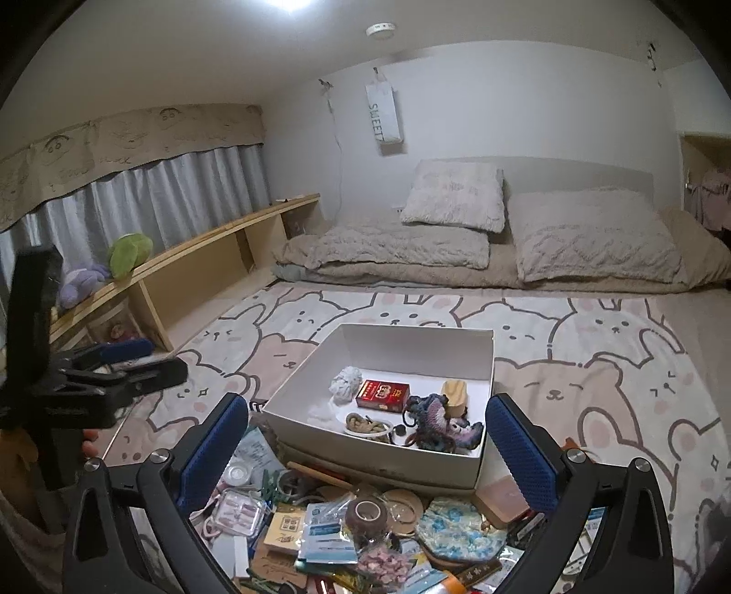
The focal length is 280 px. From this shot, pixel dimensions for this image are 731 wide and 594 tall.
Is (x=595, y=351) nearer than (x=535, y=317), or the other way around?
(x=595, y=351)

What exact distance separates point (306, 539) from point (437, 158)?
1.338 m

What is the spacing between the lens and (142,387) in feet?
0.390

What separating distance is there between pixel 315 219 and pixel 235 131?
0.685m

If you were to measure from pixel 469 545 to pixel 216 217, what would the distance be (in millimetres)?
1466

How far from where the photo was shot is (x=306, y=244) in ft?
3.726

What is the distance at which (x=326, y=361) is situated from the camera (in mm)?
535

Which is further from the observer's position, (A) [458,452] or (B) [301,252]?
(B) [301,252]

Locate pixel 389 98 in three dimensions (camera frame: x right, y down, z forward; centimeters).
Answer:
(8.8, -91.2, 93.8)

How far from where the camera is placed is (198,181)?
3.371 ft

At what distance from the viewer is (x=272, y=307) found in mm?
952

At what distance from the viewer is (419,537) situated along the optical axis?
0.818 feet

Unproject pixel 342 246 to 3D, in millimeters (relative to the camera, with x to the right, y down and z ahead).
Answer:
(-95, -248, 1011)

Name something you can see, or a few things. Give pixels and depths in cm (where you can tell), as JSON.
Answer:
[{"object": "white box", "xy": [484, 389]}, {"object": "floral pouch", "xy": [457, 525], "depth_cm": 24.8}, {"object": "wooden block", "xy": [455, 397], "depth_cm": 43.7}, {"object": "brown tape roll", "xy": [365, 514], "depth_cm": 26.6}, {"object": "red packet", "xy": [382, 395], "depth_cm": 49.9}, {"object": "white crumpled wad", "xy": [346, 385], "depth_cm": 52.6}]

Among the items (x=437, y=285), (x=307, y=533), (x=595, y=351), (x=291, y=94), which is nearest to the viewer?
(x=307, y=533)

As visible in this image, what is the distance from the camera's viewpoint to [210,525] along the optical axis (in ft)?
0.966

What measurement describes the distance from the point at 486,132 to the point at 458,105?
0.555 ft

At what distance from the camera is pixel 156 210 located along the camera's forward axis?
0.878 m
